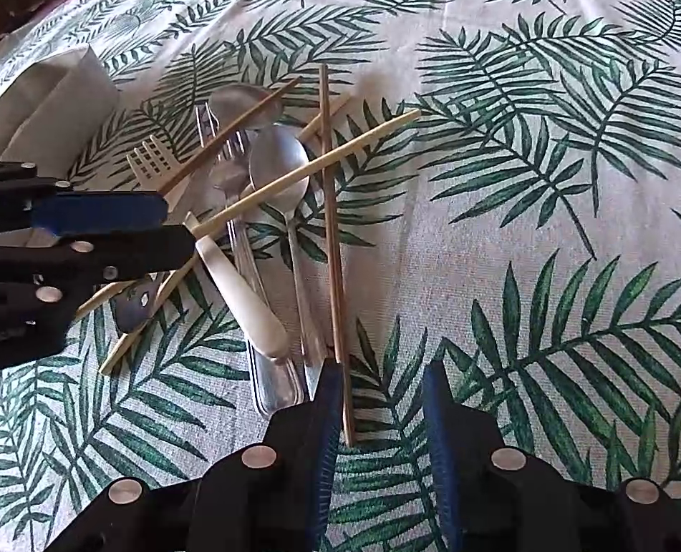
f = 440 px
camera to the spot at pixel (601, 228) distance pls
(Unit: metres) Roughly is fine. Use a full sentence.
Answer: The z-distance from the camera to the spot at pixel (601, 228) is 0.16 metres.
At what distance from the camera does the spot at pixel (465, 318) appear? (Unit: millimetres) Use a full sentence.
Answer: From the lens, the spot at pixel (465, 318) is about 157 millimetres away.
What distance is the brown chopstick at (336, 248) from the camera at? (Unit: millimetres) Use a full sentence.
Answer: In this image, the depth of the brown chopstick at (336, 248) is roughly 179 millimetres.
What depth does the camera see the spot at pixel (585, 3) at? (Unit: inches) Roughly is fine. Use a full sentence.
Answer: From the lens, the spot at pixel (585, 3) is about 10 inches away.
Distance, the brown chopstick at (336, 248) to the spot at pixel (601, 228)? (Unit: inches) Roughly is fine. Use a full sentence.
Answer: The estimated distance from the spot at pixel (601, 228) to the brown chopstick at (336, 248) is 4 inches.
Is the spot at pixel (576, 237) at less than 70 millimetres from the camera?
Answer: No
